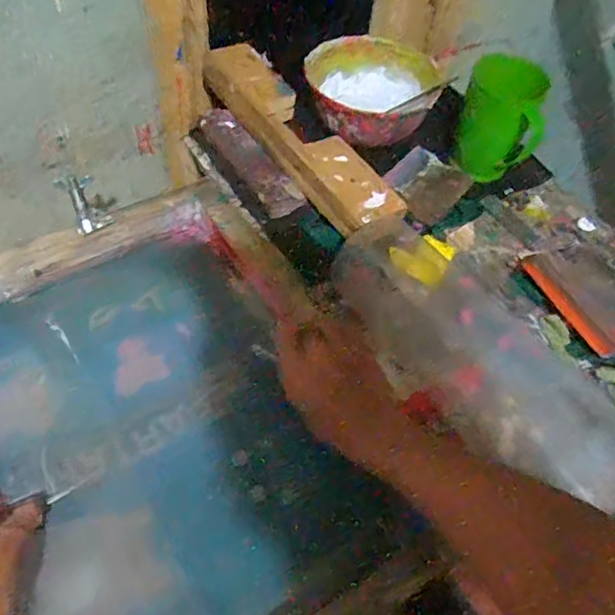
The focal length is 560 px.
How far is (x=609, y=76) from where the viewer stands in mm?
946

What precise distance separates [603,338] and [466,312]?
0.446 ft

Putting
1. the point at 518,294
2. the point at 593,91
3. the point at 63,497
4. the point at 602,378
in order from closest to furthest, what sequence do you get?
the point at 63,497
the point at 602,378
the point at 518,294
the point at 593,91

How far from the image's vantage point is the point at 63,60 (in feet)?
1.904

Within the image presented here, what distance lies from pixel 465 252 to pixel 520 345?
14.2cm

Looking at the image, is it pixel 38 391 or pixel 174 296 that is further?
pixel 174 296

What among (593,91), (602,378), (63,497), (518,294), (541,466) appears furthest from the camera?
(593,91)

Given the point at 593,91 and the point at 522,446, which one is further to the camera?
the point at 593,91

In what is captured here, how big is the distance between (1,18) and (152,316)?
0.313m

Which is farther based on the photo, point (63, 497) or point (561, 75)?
point (561, 75)

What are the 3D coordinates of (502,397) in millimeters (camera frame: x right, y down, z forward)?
(188, 86, 537)

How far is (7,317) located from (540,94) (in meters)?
0.640

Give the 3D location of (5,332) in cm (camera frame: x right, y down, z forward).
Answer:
(-29.1, 2.4, 53.5)

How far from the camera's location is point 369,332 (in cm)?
56.2

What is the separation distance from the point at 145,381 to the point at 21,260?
0.178m

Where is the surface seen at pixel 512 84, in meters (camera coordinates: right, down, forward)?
(0.242, -0.263, 0.656)

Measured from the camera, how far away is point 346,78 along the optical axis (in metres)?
0.771

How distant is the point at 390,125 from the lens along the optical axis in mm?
693

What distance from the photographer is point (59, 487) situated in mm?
457

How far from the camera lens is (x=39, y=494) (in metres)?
0.449

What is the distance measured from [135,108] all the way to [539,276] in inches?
20.00

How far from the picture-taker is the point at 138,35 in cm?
60.3

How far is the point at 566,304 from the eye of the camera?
23.06 inches
